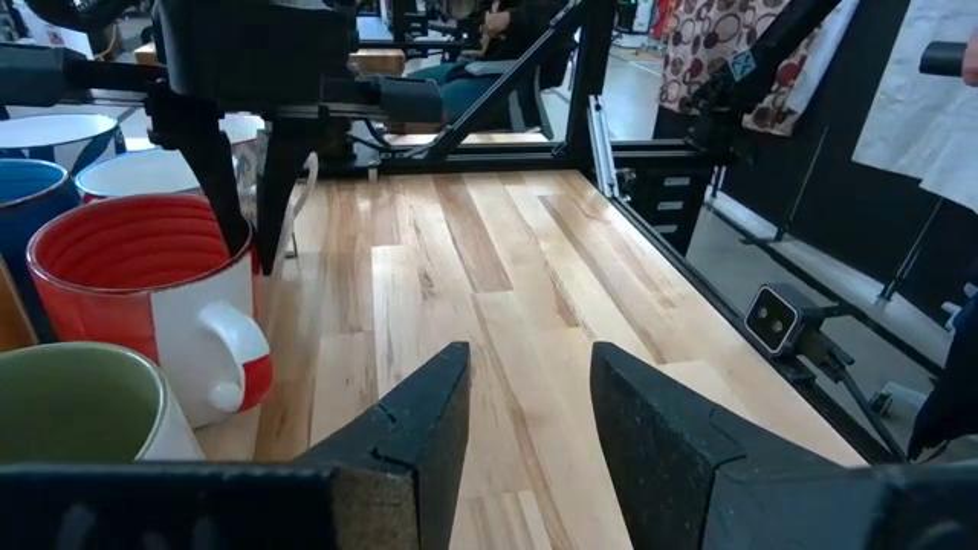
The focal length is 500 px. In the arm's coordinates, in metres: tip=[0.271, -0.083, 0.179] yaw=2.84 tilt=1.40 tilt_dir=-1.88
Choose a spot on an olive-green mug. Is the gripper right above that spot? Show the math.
Olive-green mug: at (77, 404)
Going straight down, the gripper lands: below the picture
Gap right in the picture ≈ -0.170 m
Gap up in the picture ≈ 0.056 m
Picture right, in the arm's axes = (cos(yaw), sin(yaw)) = (cos(2.84), sin(2.84)) = (-0.955, 0.297)
Picture up, in the arm's axes = (-sin(yaw), cos(yaw)) = (-0.297, -0.955)
Move = gap right · picture right + gap up · picture up = -0.170 · (-0.955, 0.297) + 0.056 · (-0.297, -0.955) = (0.146, -0.104) m
New position = tip + move = (0.271, -0.083) + (0.146, -0.104) = (0.417, -0.187) m
Distance to move = √(0.146² + (-0.104)²) = 0.179 m
Lined up (within 0.02 m)? 0.179 ≥ 0.02, so no
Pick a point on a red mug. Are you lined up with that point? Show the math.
Red mug: at (145, 307)
Going straight down, the gripper lands: below the picture
Gap right in the picture ≈ -0.144 m
Gap up in the picture ≈ 0.075 m
Picture right, in the arm's axes = (cos(yaw), sin(yaw)) = (cos(2.84), sin(2.84)) = (-0.955, 0.297)
Picture up, in the arm's axes = (-sin(yaw), cos(yaw)) = (-0.297, -0.955)
Move = gap right · picture right + gap up · picture up = -0.144 · (-0.955, 0.297) + 0.075 · (-0.297, -0.955) = (0.115, -0.114) m
New position = tip + move = (0.271, -0.083) + (0.115, -0.114) = (0.386, -0.197) m
Distance to move = √(0.115² + (-0.114)²) = 0.162 m
Lined up (within 0.02 m)? 0.162 ≥ 0.02, so no
